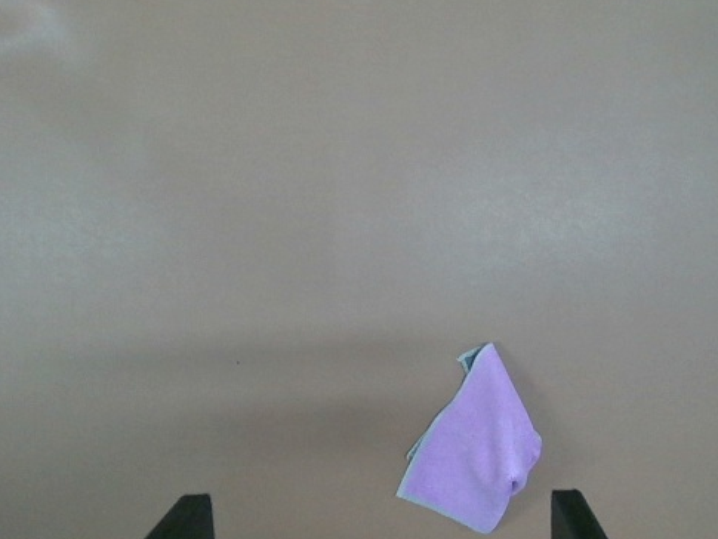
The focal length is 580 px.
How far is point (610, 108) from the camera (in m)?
0.585
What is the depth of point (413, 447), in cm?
61.2
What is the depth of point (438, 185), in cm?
59.6
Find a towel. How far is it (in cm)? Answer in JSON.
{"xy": [475, 450], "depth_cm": 60.3}
